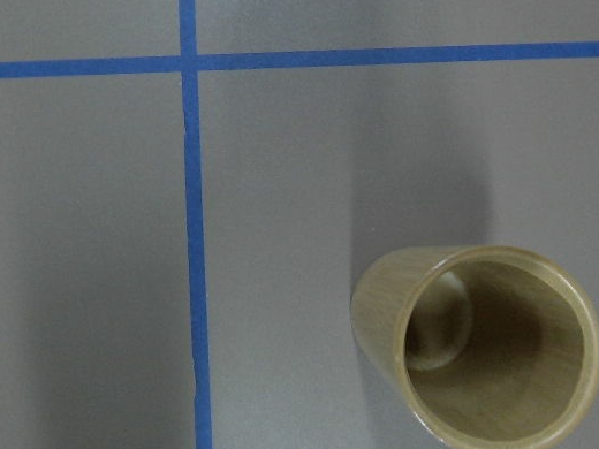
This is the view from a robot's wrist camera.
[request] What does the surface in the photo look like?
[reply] It is a plain grey surface marked with crossing strips of blue tape.
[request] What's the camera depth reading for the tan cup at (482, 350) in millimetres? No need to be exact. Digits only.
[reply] 298
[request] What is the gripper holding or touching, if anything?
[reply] Nothing that can be seen; no gripper is in view.
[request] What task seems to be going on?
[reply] It isn't clear, but the camera may be lining up with a cup to pick it up.
